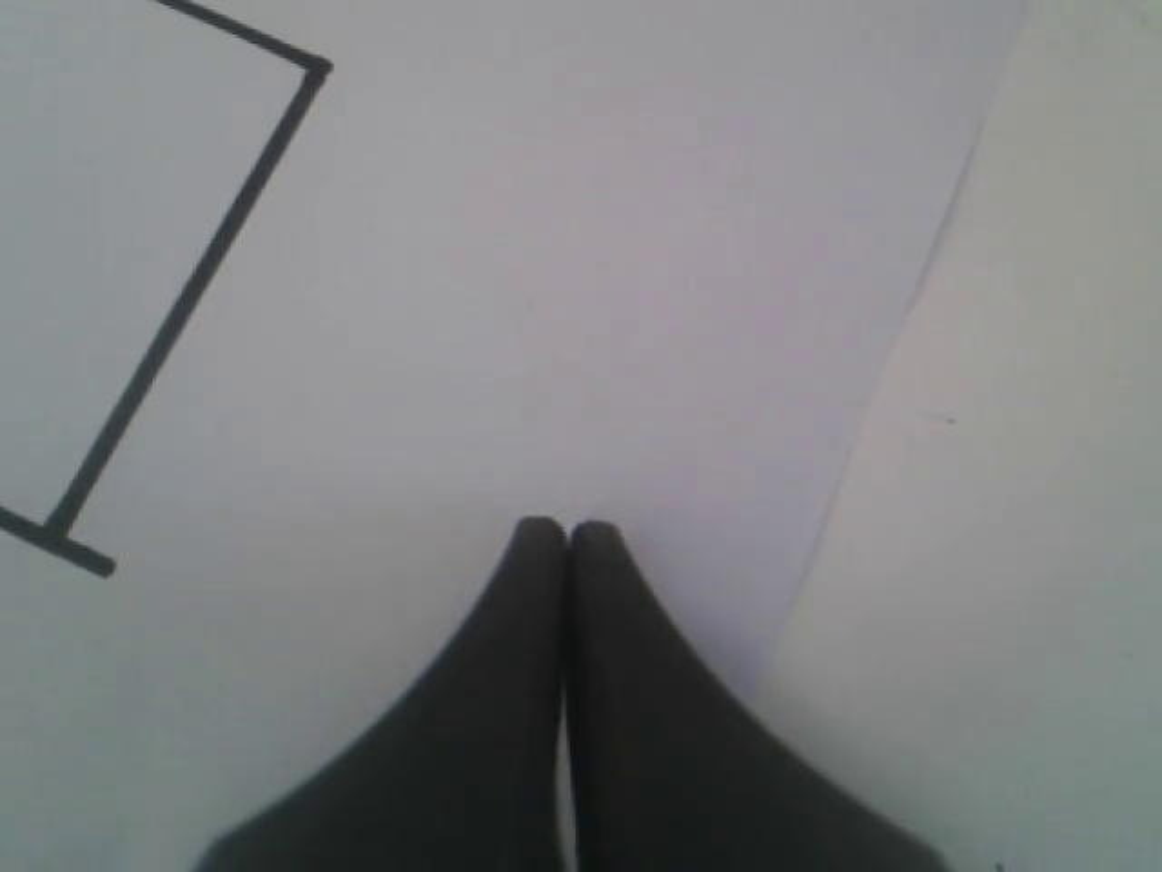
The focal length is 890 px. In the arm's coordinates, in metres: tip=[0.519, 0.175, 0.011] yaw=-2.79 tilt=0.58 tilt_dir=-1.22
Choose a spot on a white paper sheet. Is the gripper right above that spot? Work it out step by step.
White paper sheet: at (636, 273)
Going straight down, the gripper lands at: (573, 633)
Gap right in the picture ≈ 0.009 m
Gap up in the picture ≈ 0.055 m
Picture right, in the arm's axes = (cos(yaw), sin(yaw)) = (cos(-2.79), sin(-2.79)) = (-0.939, -0.344)
Picture up, in the arm's axes = (-sin(yaw), cos(yaw)) = (0.344, -0.939)
Move = gap right * picture right + gap up * picture up = 0.009 * (-0.939, -0.344) + 0.055 * (0.344, -0.939) = (0.010, -0.055) m
Goal = tip + move = (0.519, 0.175) + (0.010, -0.055) = (0.529, 0.120) m
Distance to move = sqrt(0.010^2 + (-0.055)^2) = 0.056 m
Lined up (within 0.02 m)? 0.056 >= 0.02, so no
